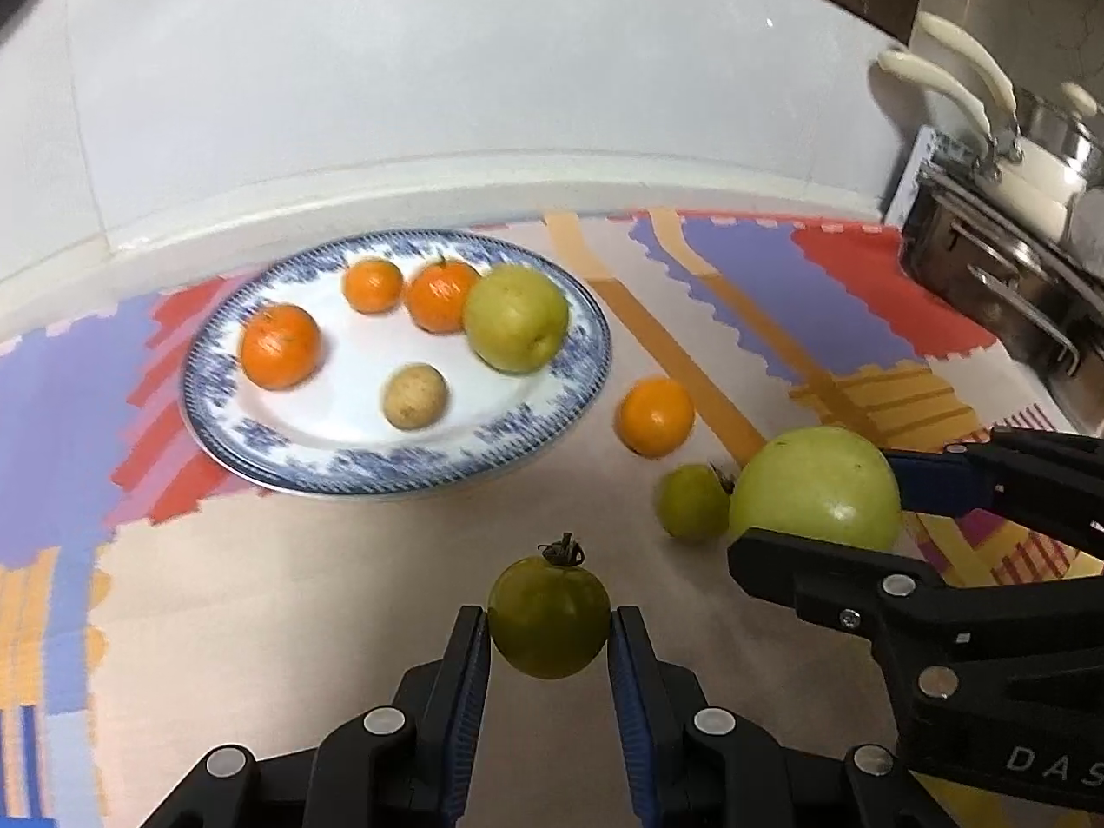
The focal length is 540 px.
Input: Let's figure out how wide the green tomato at <546, 608> is. Give it in cm. Answer in JSON.
Output: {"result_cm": 2.6}
Input: Set the gripper width for the potato: how wide is it in cm? Answer in JSON.
Output: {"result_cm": 2.7}
Input: I need to know which of the plate and the green tomato at <546, 608> is farther from the camera. Answer in JSON.
Output: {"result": "plate"}
Input: what's the real distance the potato at <416, 393> to the plate at <325, 440>
Give it in cm. Answer in JSON.
Output: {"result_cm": 4.5}
